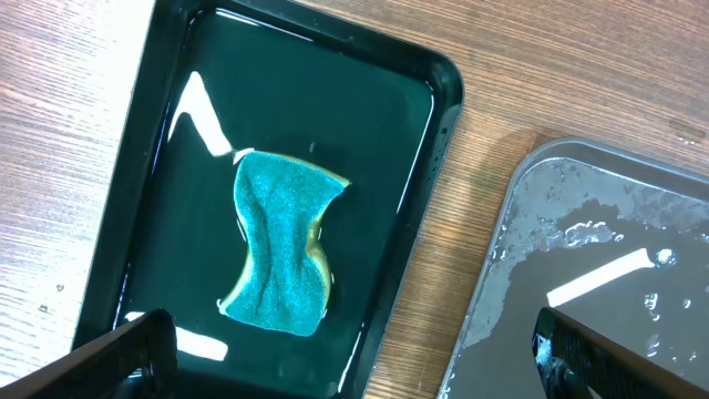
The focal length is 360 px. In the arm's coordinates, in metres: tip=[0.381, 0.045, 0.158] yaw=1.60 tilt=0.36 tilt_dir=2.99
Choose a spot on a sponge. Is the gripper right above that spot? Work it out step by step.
Sponge: pixel (286, 190)
Spot straight below the gripper: (337, 223)
Offset right in the image ≈ -0.033 m
Offset up in the image ≈ 0.026 m
Image right, in the arm's axes = (cos(yaw), sin(yaw)) = (cos(1.60), sin(1.60)) = (-0.029, 1.000)
Image up, in the arm's axes = (-sin(yaw), cos(yaw)) = (-1.000, -0.029)
Move = offset right × image right + offset up × image up = -0.033 × (-0.029, 1.000) + 0.026 × (-1.000, -0.029) = (-0.025, -0.034) m
New position = tip + move = (0.381, 0.045) + (-0.025, -0.034) = (0.356, 0.011) m
Length of the move = √((-0.025)² + (-0.034)²) = 0.042 m
Lined up (within 0.02 m)? 0.042 ≥ 0.02, so no
